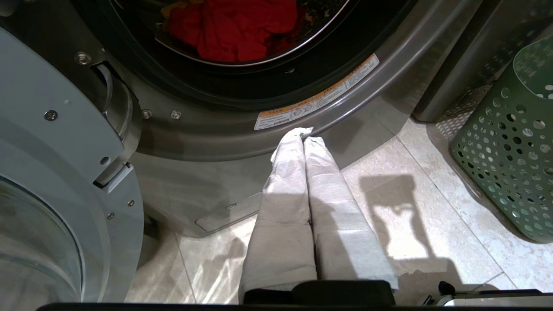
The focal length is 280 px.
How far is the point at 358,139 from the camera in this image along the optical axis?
0.644 metres

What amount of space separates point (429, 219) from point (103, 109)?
0.734 metres

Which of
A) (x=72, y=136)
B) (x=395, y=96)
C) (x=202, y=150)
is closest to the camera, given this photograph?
(x=72, y=136)

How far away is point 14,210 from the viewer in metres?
0.188

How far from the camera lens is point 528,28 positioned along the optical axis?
22.08 inches

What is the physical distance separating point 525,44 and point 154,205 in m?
0.837

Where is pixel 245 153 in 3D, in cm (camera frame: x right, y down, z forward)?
(-5.0, -1.2, 46.1)

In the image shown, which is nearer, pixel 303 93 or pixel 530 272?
pixel 303 93

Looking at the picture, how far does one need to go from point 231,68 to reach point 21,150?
329 millimetres

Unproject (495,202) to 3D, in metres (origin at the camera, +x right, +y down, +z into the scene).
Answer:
(0.543, 0.103, 0.688)

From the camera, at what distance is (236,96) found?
39.7 cm

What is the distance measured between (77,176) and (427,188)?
2.512ft

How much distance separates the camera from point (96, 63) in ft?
0.898

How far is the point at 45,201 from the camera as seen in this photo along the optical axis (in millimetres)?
212

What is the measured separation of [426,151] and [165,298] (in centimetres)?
78.1

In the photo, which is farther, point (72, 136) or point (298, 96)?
point (298, 96)

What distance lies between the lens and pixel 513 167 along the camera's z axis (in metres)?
0.589

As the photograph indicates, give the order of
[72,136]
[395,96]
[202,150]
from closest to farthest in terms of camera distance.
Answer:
[72,136] < [202,150] < [395,96]

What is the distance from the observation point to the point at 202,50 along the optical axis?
567 millimetres

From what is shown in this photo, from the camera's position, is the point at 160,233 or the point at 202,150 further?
the point at 160,233

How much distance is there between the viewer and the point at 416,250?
0.677 metres

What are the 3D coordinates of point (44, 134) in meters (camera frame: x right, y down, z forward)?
(-0.161, -0.018, 0.195)

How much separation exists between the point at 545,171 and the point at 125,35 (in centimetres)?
71.6
